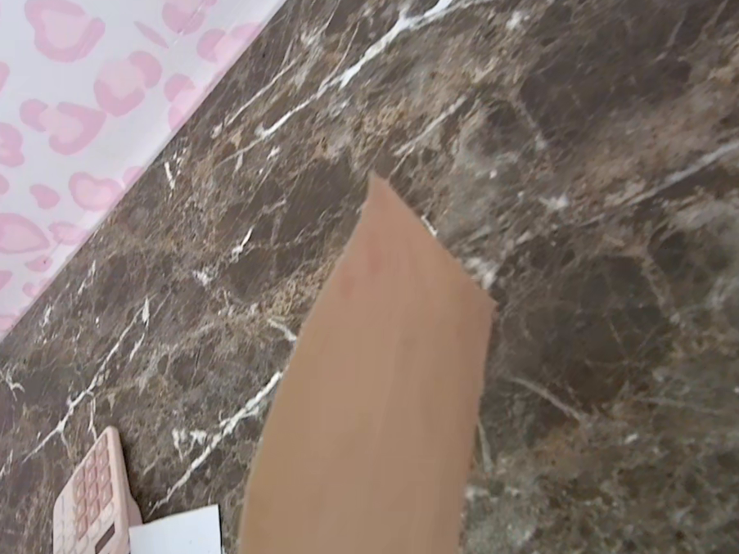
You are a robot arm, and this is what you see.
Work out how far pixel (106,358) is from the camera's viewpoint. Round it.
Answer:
50cm
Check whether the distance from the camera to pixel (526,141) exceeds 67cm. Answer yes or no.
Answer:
no
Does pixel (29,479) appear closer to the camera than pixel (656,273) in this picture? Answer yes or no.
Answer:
no
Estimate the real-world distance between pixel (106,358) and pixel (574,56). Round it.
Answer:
44cm
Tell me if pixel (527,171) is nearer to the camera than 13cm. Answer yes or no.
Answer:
no
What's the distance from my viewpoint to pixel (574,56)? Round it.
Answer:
31cm
